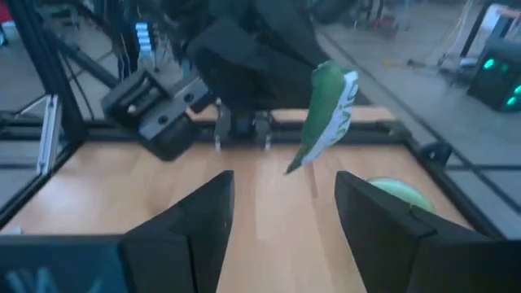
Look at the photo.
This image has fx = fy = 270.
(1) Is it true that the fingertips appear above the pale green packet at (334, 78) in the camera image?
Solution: no
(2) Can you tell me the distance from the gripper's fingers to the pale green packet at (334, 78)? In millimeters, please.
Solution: 50 mm
